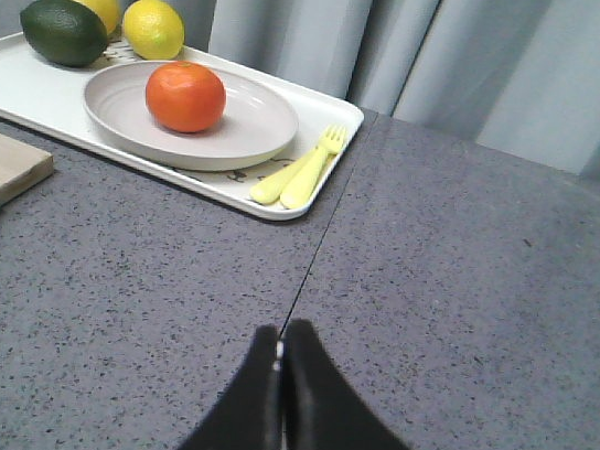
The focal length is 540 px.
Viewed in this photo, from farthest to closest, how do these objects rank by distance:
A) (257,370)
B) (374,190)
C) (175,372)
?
1. (374,190)
2. (175,372)
3. (257,370)

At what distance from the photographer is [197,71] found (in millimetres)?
482

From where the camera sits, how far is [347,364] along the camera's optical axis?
330 millimetres

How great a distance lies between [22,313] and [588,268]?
446mm

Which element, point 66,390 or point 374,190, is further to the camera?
point 374,190

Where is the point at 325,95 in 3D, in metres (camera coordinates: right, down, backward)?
(0.031, -0.153, -0.641)

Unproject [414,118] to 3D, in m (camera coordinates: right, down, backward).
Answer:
(0.141, -0.132, -0.677)

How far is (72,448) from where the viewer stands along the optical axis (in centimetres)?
25.0

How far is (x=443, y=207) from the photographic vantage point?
0.52 metres

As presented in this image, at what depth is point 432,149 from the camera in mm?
621

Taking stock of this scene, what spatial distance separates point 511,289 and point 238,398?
1.285ft

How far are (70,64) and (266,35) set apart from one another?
0.823 ft

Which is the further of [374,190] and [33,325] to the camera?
[374,190]

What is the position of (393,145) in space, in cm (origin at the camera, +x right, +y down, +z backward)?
(10.3, -8.9, -60.5)

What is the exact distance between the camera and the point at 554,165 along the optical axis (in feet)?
2.20

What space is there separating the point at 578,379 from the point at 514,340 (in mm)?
44

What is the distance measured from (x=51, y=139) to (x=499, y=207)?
0.42 m

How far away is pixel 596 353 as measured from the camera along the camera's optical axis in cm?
39.4

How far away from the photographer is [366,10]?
0.63 metres

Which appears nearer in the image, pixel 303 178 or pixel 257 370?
pixel 257 370

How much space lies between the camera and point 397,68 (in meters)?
0.65

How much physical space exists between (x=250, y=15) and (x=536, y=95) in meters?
0.35

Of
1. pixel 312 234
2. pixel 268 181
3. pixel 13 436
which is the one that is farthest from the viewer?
pixel 268 181
